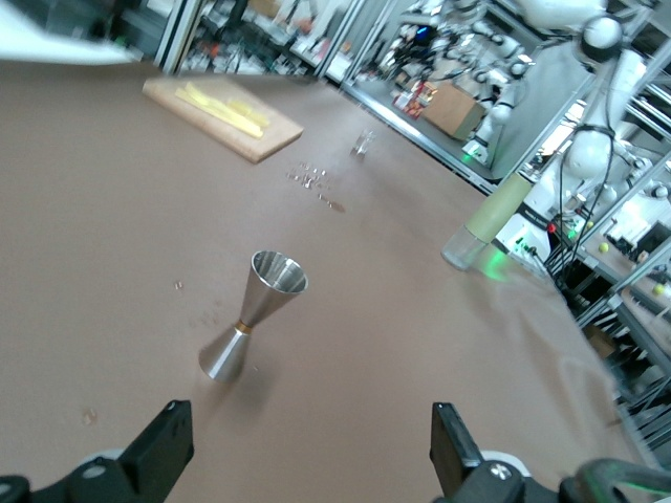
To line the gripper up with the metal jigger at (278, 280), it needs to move 1.6 inches left.
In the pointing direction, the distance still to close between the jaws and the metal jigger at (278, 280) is 6.8 inches.
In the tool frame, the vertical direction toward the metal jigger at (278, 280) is up.
